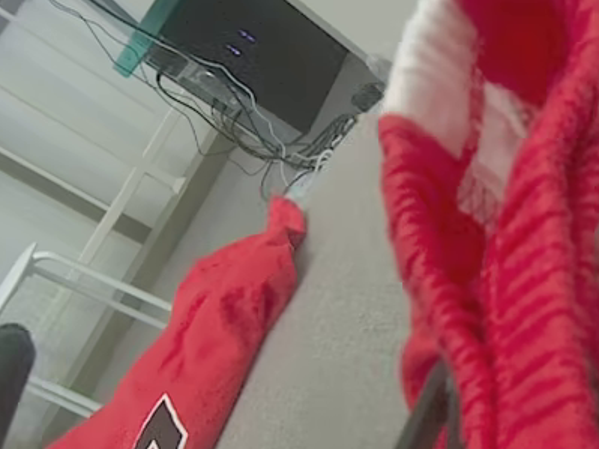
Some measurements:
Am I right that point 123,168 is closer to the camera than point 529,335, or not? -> no
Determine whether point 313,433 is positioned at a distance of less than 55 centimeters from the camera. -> yes
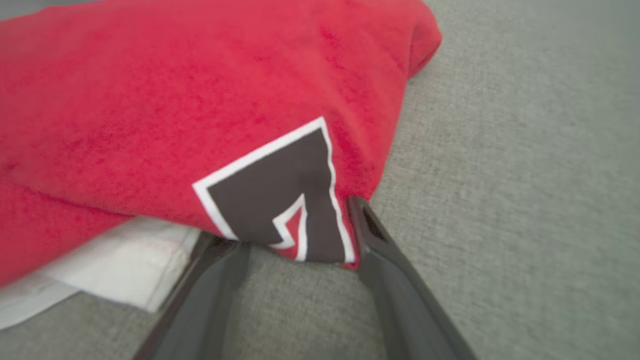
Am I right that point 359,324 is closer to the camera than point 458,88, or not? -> yes
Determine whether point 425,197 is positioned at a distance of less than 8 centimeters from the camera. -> no
